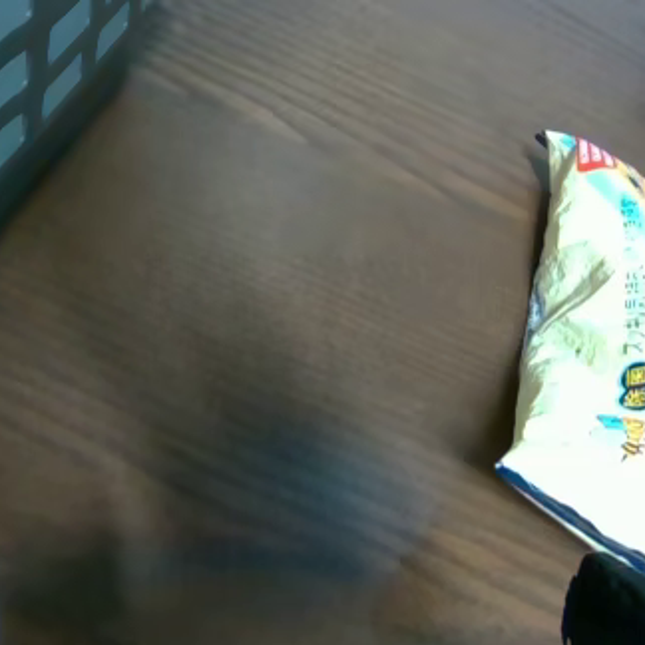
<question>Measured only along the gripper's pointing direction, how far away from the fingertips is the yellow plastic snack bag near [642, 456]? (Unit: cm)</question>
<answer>Around 9.7 centimeters</answer>
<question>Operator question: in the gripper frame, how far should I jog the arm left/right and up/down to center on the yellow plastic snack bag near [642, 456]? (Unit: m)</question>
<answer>0.115 meters right; 0.044 meters down</answer>
